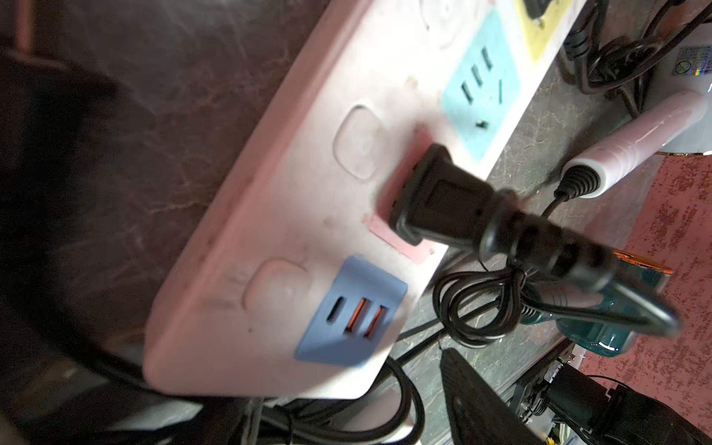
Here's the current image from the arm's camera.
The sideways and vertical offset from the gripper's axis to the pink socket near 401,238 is 1.5 cm to the right and 4.7 cm up.
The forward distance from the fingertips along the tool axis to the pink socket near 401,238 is 0.8 cm.
